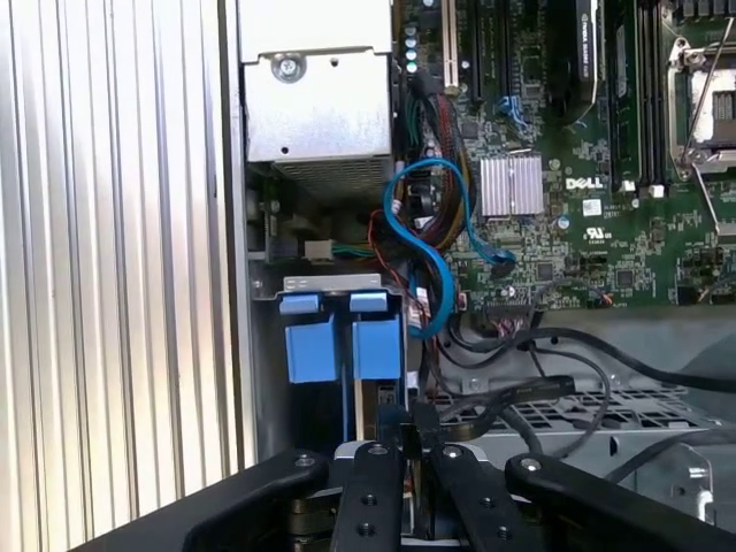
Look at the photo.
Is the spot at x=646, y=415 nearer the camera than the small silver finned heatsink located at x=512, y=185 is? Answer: Yes.
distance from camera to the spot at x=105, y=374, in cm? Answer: Around 37.6 cm.
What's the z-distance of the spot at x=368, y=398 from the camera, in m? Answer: Around 0.210 m.
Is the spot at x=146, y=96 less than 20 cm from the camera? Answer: No.
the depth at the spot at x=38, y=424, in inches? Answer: Around 15.0 in.
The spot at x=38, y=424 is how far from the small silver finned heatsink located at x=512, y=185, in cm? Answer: Around 43.1 cm.
